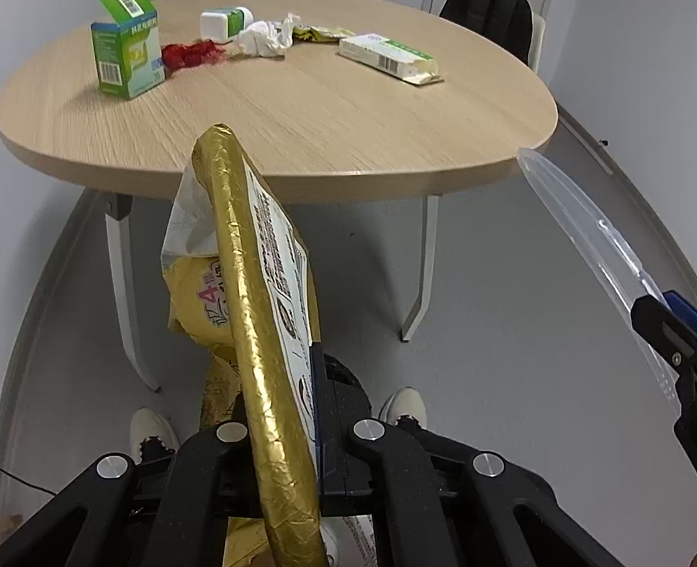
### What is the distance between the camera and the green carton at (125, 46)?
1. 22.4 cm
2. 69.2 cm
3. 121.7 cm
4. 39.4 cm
1

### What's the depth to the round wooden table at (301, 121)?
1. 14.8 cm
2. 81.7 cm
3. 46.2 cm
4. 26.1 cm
4

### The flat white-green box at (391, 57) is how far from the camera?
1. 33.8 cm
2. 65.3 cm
1

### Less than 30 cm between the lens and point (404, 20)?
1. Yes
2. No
2

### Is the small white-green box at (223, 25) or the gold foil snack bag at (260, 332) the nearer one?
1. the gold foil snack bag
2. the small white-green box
1

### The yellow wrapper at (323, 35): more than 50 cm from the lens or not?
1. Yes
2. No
2

